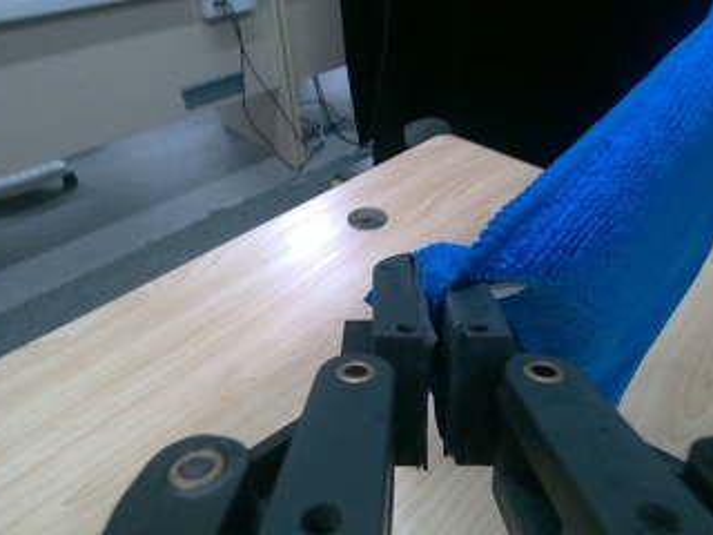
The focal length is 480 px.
Along the viewing direction, how far away is the point at x=506, y=473? Answer: about 74mm
What depth would a depth sensor at the camera report for the point at x=509, y=79? Answer: about 1349mm
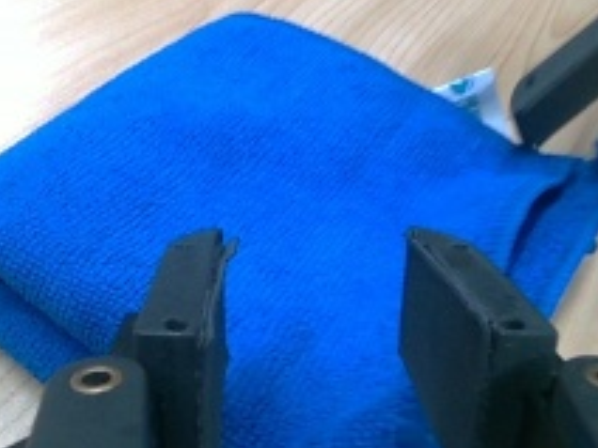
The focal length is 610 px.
Along the viewing direction, how far away is the point at x=207, y=94? Answer: about 193mm
What depth would a depth sensor at the camera report for the point at x=102, y=373? Answer: about 70mm
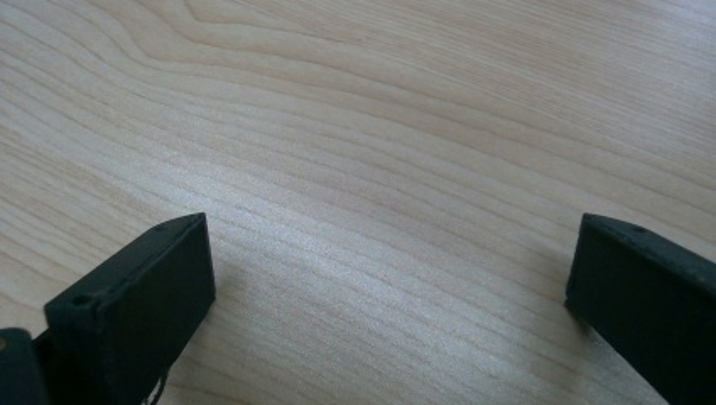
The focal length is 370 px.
Along the viewing direction, how far away is the point at x=493, y=387? Answer: about 87mm
What depth would a depth sensor at the camera report for the point at x=98, y=113? Answer: about 125mm
